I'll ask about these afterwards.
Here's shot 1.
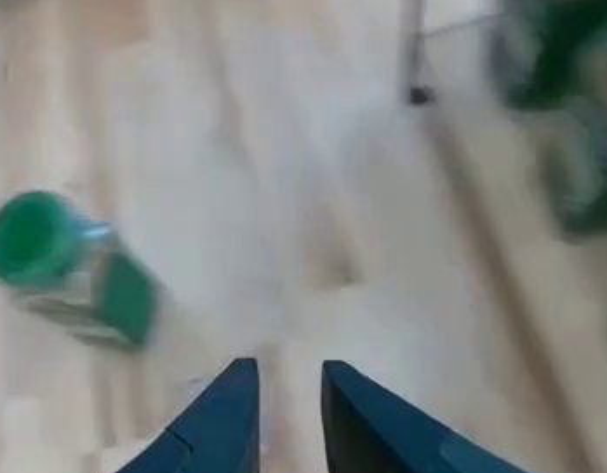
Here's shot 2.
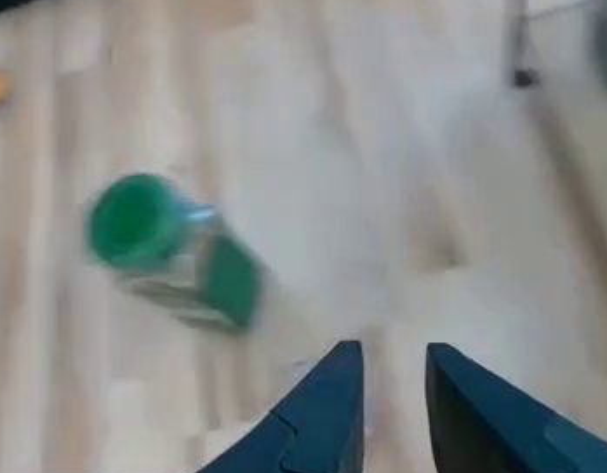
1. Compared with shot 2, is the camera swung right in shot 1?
yes
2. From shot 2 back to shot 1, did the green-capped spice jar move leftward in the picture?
yes
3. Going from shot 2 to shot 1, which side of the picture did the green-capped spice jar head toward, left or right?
left
